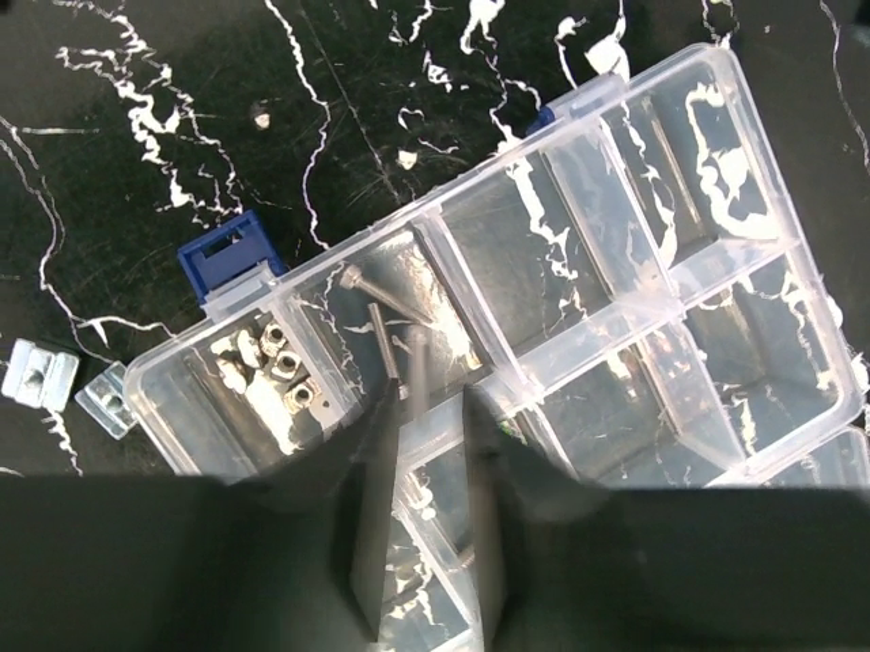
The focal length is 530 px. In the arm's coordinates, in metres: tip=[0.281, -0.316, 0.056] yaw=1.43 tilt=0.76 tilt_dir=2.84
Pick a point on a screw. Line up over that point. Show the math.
Screw: pixel (351, 279)
Going straight down, the gripper lands at: (412, 370)
Gap right in the image ≈ -0.022 m
Gap up in the image ≈ 0.033 m
Image right, in the arm's axes = (cos(yaw), sin(yaw)) = (cos(1.43), sin(1.43)) = (0.140, 0.990)
Image up, in the arm's axes = (-sin(yaw), cos(yaw)) = (-0.990, 0.140)
Move = gap right * image right + gap up * image up = -0.022 * (0.140, 0.990) + 0.033 * (-0.990, 0.140) = (-0.036, -0.017) m
New position = tip + move = (0.281, -0.316) + (-0.036, -0.017) = (0.245, -0.333) m
Distance to move = sqrt((-0.036)^2 + (-0.017)^2) = 0.040 m
Already lined up (within 0.02 m)? 0.040 >= 0.02, so no
